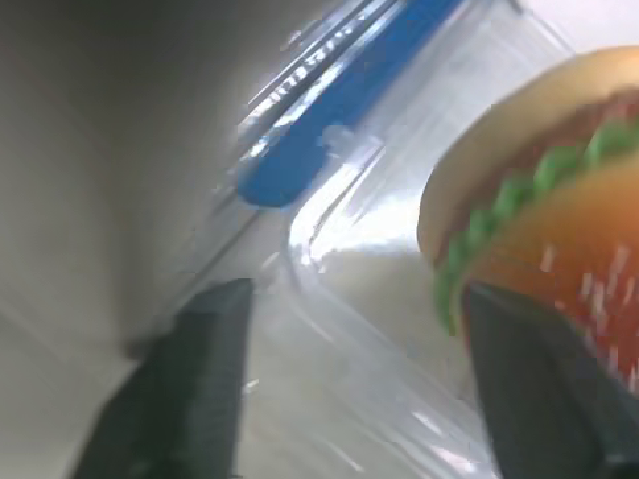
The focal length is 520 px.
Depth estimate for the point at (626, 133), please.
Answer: about 98 mm
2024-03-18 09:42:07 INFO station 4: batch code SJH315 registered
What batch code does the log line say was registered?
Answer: The batch code registered was SJH315.
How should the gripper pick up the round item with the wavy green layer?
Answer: Grip its sides gently.
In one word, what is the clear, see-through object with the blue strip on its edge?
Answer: Container
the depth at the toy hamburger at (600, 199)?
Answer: about 97 mm
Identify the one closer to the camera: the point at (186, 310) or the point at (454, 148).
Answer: the point at (186, 310)
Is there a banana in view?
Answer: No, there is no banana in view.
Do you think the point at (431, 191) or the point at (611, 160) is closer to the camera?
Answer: the point at (611, 160)
